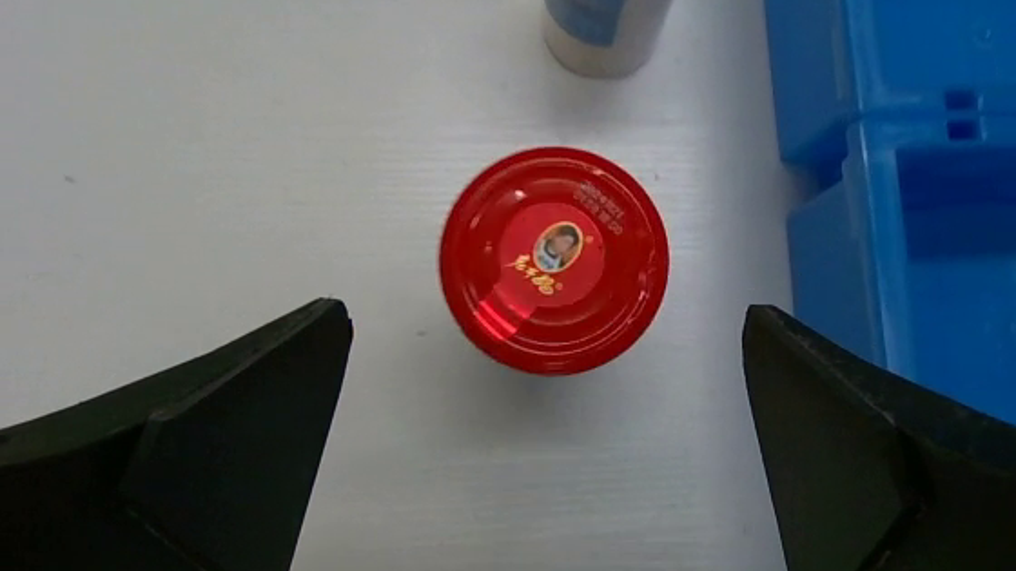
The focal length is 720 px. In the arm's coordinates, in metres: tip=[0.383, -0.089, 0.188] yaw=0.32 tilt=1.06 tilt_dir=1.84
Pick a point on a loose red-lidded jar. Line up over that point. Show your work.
Loose red-lidded jar: pixel (556, 258)
Going straight down, the gripper lands at: (535, 330)
Offset right in the picture ≈ 0.006 m
Offset up in the picture ≈ 0.020 m
Picture right, in the arm's axes = (cos(yaw), sin(yaw)) = (cos(0.32), sin(0.32)) = (0.949, 0.315)
Picture up, in the arm's axes = (-sin(yaw), cos(yaw)) = (-0.315, 0.949)
Move = offset right × picture right + offset up × picture up = 0.006 × (0.949, 0.315) + 0.020 × (-0.315, 0.949) = (-0.001, 0.021) m
Goal = tip + move = (0.383, -0.089) + (-0.001, 0.021) = (0.382, -0.068) m
Distance to move = √((-0.001)² + 0.021²) = 0.021 m
Already lined up (within 0.02 m)? 0.021 ≥ 0.02, so no
